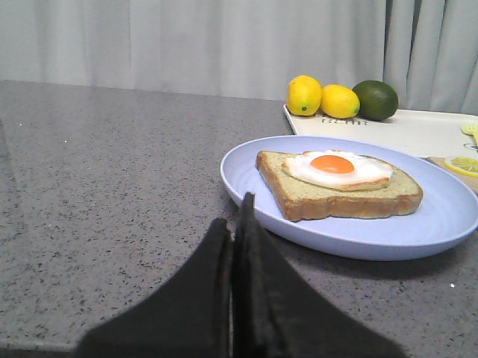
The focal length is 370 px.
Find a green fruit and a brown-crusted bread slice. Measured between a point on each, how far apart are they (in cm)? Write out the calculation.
Green fruit: at (379, 98), depth ≈ 62.8 cm
Brown-crusted bread slice: at (301, 201), depth ≈ 30.1 cm
Offset across the image ≈ 23.4 cm
Depth offset = 62.8 − 30.1 = 32.7 cm
Distance = √(offset across the image² + depth offset²) = √(23.4² + 32.7²) = 40.2 cm
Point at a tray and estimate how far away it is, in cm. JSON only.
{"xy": [419, 133], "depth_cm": 59.8}
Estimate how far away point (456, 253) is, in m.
0.290
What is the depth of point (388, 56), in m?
0.747
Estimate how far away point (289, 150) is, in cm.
42.9
